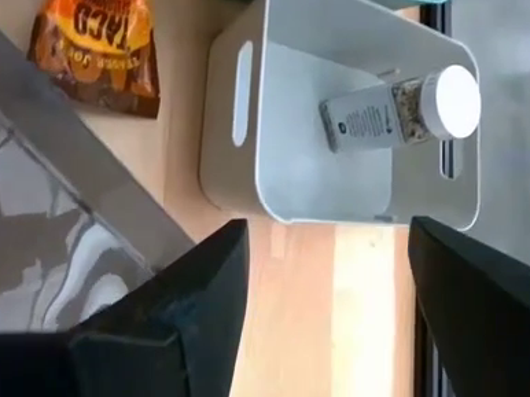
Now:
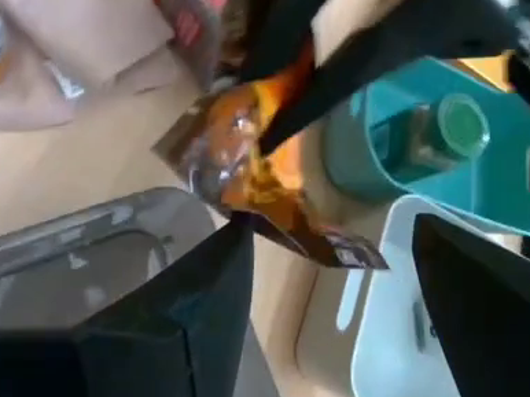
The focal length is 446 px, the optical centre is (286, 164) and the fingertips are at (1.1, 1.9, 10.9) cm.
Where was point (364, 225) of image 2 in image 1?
[243, 22]
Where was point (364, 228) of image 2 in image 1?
[242, 26]
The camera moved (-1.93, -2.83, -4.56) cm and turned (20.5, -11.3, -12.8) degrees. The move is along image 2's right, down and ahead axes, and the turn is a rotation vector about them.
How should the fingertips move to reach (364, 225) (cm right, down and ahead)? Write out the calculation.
In image 1: (243, 22)
Lens distortion: small
Corrected for the turn = (243, 22) rotated by (-20.5, 11.3, 12.8) degrees = (345, 189)
Disparity in y = 189 - 225 = -36 px
Pixels from centre = 189 - 164 = 25 px
Depth = (focal length × move down - pixels from centre × move ahead) / disparity = (446 × (-2.83) - 25 × (-4.56)) / (-36) = (-1262.18 - (-114)) / (-36) = -1148.18 / (-36) = 31.9 cm
Right of the camera = (x - centre x) × depth / focal length = (364 - 286) × 31.9 / 446 = 5.6 cm
Down from the camera = (y - centre y) × depth / focal length = (225 - 164) × 31.9 / 446 = 4.4 cm
From the fingertips = (right, down, depth) - fingertips = (5.6, 4.4, 31.9) - (1.1, 1.9, 10.9) = (4.5, 2.5, 21.0) cm
Between the fingers? no
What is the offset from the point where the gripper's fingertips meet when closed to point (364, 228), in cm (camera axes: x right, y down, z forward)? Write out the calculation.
In image 1: (242, 26)
Lens distortion: small
Corrected for the turn = (242, 26) rotated by (-20.5, 11.3, 12.8) degrees = (343, 192)
Disparity in y = 192 - 228 = -36 px
Pixels from centre = 192 - 164 = 28 px
Depth = (focal length × move down - pixels from centre × move ahead) / disparity = (446 × (-2.83) - 28 × (-4.56)) / (-36) = (-1262.18 - (-127.68)) / (-36) = -1134.5 / (-36) = 31.5 cm
Right of the camera = (x - centre x) × depth / focal length = (364 - 286) × 31.5 / 446 = 5.5 cm
Down from the camera = (y - centre y) × depth / focal length = (228 - 164) × 31.5 / 446 = 4.5 cm
From the fingertips = (right, down, depth) - fingertips = (5.5, 4.5, 31.5) - (1.1, 1.9, 10.9) = (4.4, 2.6, 20.6) cm
Between the fingers? no
